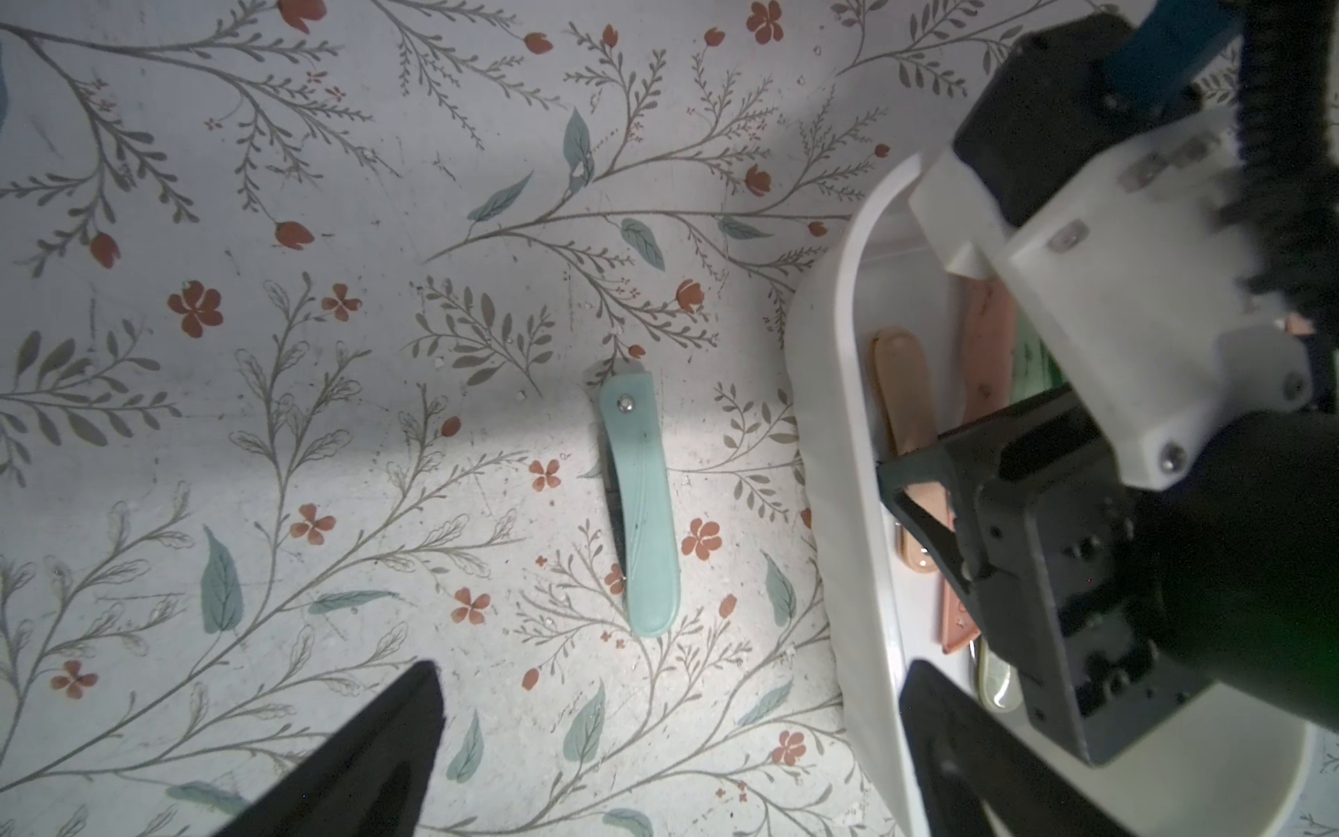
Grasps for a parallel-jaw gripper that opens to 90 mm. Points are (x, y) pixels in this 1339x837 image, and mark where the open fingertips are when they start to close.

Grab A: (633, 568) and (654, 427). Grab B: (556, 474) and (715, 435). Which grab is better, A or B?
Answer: B

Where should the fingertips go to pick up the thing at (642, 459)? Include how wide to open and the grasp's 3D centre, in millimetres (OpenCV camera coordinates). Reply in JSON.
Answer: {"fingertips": [[592, 509], [695, 492]], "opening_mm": 41, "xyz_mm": [-9, 31, 186]}

